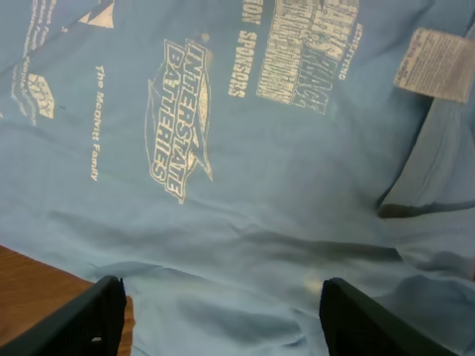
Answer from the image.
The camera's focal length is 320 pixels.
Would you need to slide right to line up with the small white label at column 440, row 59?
yes
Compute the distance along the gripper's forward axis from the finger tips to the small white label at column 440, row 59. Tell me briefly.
About 121 mm, forward only.
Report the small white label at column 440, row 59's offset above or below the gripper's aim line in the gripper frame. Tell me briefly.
57 mm up in the wrist view.
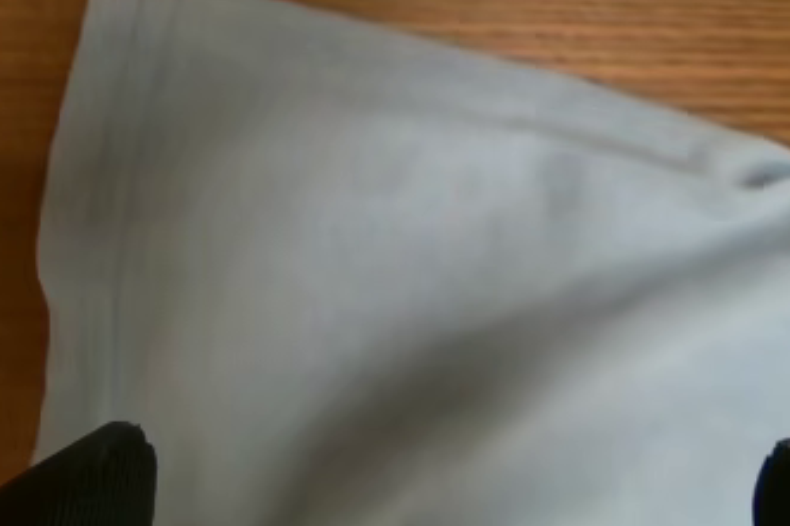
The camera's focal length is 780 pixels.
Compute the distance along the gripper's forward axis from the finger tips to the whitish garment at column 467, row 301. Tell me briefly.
About 76 mm, forward only.
